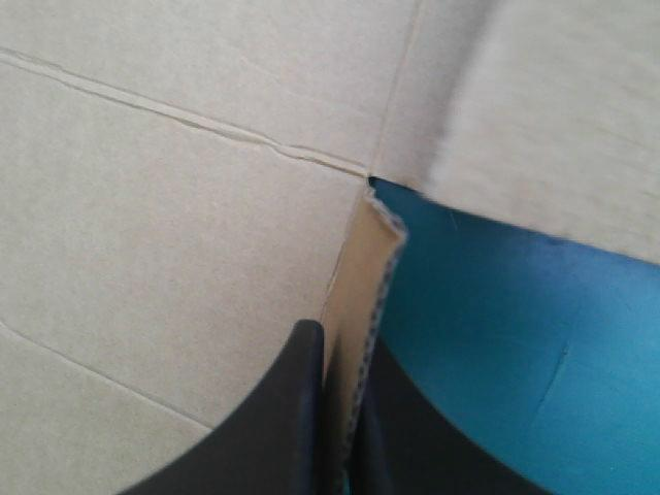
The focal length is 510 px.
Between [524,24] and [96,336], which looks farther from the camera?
[96,336]

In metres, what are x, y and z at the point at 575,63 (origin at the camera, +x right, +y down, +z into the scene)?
(0.071, -0.046, 0.147)

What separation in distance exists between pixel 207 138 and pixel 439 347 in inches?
4.19

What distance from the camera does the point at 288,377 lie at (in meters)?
0.091

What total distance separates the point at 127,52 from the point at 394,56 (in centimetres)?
9.8

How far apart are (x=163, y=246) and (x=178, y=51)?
7.1 centimetres

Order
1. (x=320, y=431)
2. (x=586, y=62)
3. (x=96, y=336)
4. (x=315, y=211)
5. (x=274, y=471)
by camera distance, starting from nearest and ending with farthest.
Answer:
(x=274, y=471) → (x=320, y=431) → (x=586, y=62) → (x=315, y=211) → (x=96, y=336)

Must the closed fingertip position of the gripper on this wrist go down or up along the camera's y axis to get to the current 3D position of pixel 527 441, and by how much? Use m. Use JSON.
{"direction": "down", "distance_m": 0.036}

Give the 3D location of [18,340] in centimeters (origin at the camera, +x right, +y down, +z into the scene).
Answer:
(-12.7, 4.8, 21.0)

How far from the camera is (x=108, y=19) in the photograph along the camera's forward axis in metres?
0.188

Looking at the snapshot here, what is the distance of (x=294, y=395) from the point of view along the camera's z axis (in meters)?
0.085

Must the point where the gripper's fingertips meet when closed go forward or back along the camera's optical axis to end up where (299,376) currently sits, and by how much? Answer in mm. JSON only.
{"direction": "back", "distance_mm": 31}

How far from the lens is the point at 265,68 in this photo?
173 millimetres

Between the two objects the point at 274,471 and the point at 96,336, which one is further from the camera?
the point at 96,336

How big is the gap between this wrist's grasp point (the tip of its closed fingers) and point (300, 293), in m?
0.055

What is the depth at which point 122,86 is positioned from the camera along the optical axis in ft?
0.619

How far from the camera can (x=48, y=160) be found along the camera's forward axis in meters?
0.200

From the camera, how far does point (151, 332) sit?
0.193 meters

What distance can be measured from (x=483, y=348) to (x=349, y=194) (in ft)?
0.212

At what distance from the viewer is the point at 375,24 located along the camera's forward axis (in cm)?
16.2

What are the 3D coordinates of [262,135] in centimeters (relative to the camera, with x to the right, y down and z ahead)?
(-2.3, -3.0, 17.5)

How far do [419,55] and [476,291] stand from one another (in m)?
0.076

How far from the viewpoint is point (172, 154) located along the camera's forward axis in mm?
185

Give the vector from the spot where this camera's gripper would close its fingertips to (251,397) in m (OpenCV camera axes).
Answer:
(-0.014, -0.003, -0.038)

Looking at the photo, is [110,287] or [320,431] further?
[110,287]

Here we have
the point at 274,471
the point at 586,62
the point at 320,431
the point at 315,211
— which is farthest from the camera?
the point at 315,211

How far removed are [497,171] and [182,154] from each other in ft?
0.356
